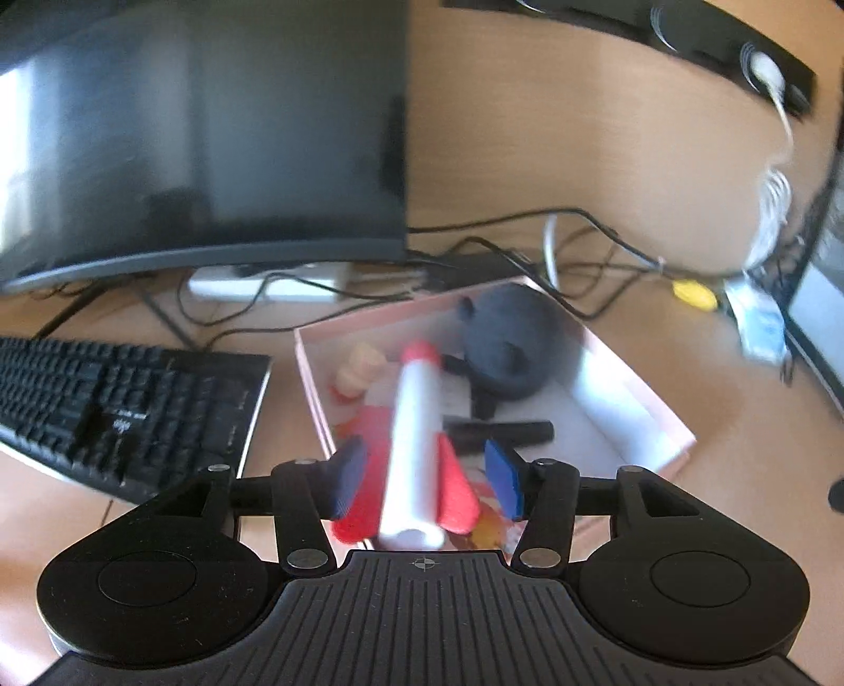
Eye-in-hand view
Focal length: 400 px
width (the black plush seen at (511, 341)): 6.4 cm
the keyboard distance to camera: 22.6 cm
